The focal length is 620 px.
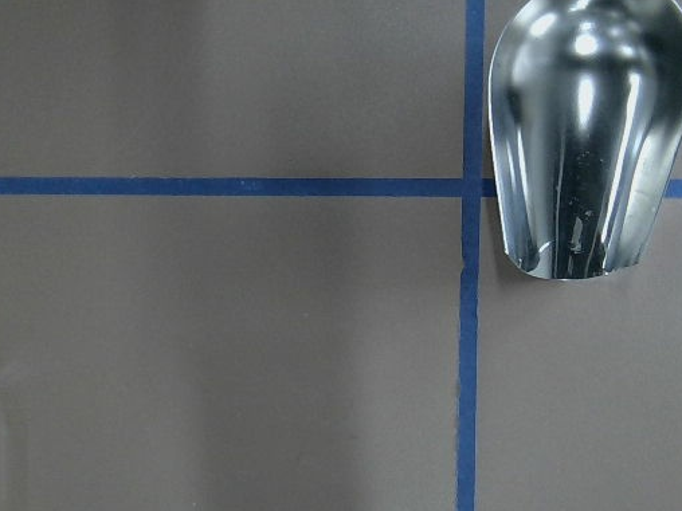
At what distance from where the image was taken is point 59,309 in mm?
362

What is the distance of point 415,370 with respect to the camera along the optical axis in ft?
1.112

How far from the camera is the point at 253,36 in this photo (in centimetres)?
35.1

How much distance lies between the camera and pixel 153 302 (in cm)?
35.6

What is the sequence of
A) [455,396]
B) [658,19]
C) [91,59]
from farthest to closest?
1. [91,59]
2. [455,396]
3. [658,19]

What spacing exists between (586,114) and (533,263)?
78 mm

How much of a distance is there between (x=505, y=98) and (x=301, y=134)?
4.39 inches

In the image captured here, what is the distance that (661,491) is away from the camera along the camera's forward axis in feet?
1.060

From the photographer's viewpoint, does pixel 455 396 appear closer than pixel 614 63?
No

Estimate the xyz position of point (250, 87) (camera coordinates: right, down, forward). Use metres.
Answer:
(-0.050, -0.093, 0.351)

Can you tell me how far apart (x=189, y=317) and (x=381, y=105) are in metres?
0.159

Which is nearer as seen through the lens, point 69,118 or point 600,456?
point 600,456

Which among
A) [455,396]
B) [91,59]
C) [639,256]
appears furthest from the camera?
[91,59]

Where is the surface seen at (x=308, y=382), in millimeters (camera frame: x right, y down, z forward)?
(-18, 71, 346)

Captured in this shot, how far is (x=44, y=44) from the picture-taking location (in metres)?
0.365

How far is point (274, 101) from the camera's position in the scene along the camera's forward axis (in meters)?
0.349

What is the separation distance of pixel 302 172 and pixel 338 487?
17.7 centimetres

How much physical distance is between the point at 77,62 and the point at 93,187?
0.071 m

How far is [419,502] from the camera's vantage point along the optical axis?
338 mm

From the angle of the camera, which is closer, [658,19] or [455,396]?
[658,19]

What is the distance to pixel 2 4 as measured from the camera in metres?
0.368

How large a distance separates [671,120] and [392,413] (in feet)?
0.682

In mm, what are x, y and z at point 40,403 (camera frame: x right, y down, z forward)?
(-172, 85, 363)
